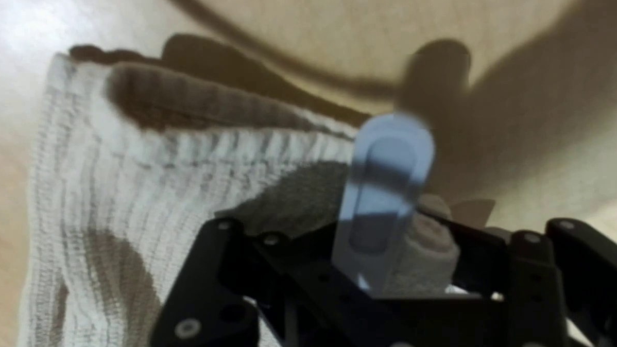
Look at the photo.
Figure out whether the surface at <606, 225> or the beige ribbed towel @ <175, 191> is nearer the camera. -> beige ribbed towel @ <175, 191>
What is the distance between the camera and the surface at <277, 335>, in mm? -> 112
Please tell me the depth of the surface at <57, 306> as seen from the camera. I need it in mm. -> 142
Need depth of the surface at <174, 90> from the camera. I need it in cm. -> 11.5
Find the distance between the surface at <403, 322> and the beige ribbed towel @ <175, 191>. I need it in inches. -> 3.2
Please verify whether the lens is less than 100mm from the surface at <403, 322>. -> Yep
